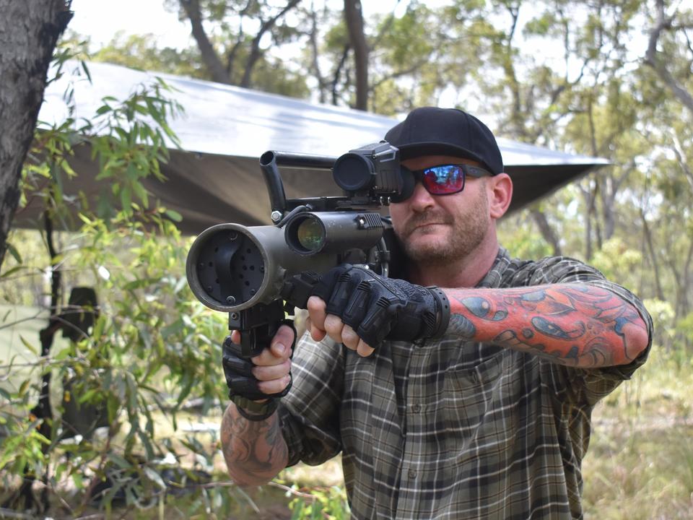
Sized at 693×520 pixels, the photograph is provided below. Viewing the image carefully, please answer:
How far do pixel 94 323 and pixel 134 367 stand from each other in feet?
1.52

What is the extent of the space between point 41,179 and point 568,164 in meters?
3.33

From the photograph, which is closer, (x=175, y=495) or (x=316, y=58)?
(x=175, y=495)

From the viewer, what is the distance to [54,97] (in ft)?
14.9

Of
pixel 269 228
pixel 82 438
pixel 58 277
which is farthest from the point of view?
pixel 58 277

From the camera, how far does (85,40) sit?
10.6 ft

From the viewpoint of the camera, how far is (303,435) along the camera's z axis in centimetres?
220

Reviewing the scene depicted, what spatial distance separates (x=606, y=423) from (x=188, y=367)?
440 centimetres

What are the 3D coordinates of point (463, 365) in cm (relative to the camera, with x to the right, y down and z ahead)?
(30, 27, 203)

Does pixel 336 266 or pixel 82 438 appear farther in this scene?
pixel 82 438

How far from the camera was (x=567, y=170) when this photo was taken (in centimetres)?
548

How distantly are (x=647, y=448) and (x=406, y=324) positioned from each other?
4884 mm

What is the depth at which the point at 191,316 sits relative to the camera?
12.1 ft

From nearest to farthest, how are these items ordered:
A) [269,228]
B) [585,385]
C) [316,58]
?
[269,228]
[585,385]
[316,58]

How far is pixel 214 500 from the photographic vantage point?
3.47m

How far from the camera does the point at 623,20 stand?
534 inches

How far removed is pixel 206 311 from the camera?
367 cm

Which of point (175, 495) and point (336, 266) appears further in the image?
point (175, 495)

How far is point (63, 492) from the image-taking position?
486cm

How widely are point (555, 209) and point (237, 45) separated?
47.7ft

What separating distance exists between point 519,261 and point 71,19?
1524mm

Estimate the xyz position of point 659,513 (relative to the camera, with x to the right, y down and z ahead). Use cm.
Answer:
(170, 137, 426)

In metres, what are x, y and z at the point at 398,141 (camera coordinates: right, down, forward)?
(0.14, -0.31, 2.06)
